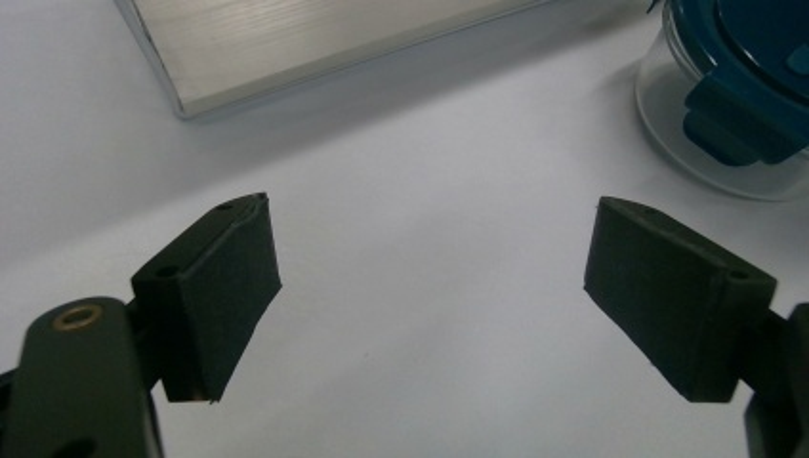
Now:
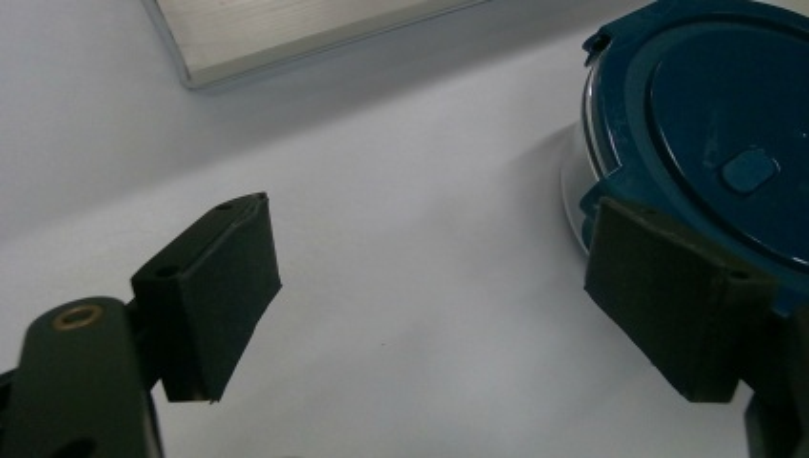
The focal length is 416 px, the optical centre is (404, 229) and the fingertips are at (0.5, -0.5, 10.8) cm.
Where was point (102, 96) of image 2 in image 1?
[98, 128]
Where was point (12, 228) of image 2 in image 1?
[12, 253]
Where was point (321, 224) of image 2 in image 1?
[319, 234]
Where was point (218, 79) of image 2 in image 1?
[210, 109]
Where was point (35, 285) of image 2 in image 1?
[36, 306]
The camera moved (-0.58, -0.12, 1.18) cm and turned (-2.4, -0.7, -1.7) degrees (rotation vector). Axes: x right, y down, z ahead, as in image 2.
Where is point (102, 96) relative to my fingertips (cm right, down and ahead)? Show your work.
Same point in image 1: (98, 128)
Lens distortion: small
With the camera's turn undone = (98, 128) rotated by (2.4, 0.7, 1.7) degrees = (106, 101)
Parallax in y = 101 - 96 = 5 px, too small to triangulate
Depth ≈ 20.7 cm
Right of the camera ≈ -15.3 cm
Down from the camera ≈ -6.7 cm
Offset = (right, down, depth) - fingertips = (-15.3, -6.7, 20.7) - (0.5, -0.5, 10.8) = (-15.8, -6.2, 9.9) cm
Would closing now pinch that exact spot? no
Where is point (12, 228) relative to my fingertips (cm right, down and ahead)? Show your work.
Same point in image 1: (12, 253)
Lens distortion: small, but the shift is too small to rely on once the turn is undone
Depth ≈ 17.5 cm
Right of the camera ≈ -16.7 cm
Down from the camera ≈ -0.1 cm
Offset = (right, down, depth) - fingertips = (-16.7, -0.1, 17.5) - (0.5, -0.5, 10.8) = (-17.2, 0.4, 6.7) cm
Would closing now pinch that exact spot? no
